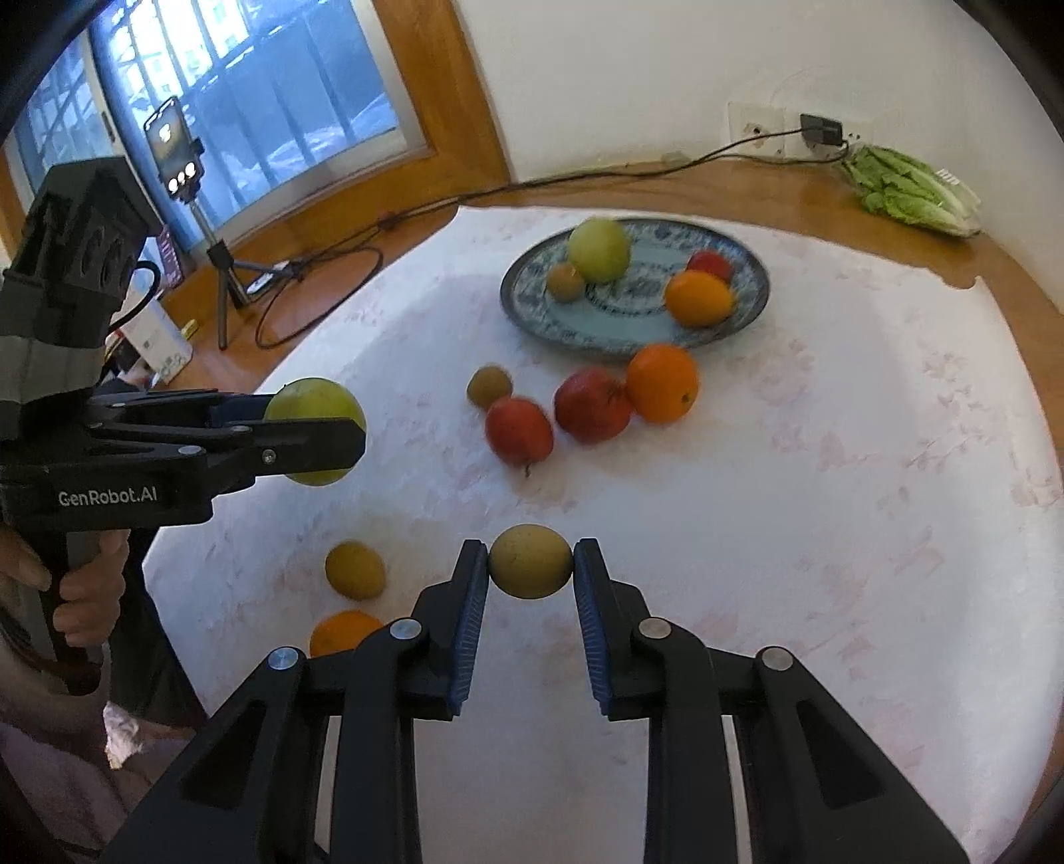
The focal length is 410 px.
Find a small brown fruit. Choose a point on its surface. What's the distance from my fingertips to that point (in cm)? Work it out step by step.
Where the fingertips would meet: pixel (536, 560), depth ≈ 12.9 cm
Small brown fruit: pixel (489, 386), depth ≈ 20.4 cm
Forward = object depth - fingertip depth = 20.4 - 12.9 = 7.5 cm
Right of the fingertips ≈ -2.3 cm
Down from the fingertips ≈ -6.7 cm
Straight-line distance = sqrt(forward^2 + right^2 + down^2) = sqrt(7.5^2 + (-2.3)^2 + (-6.7)^2) = 10.3 cm
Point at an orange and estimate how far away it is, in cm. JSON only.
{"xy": [343, 632], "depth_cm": 12.6}
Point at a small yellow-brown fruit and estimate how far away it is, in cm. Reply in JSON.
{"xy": [531, 560], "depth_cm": 11.2}
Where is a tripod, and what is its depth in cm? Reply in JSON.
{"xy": [219, 257], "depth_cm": 41.3}
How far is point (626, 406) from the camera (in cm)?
17.2
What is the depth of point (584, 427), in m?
0.174
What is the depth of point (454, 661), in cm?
6.9
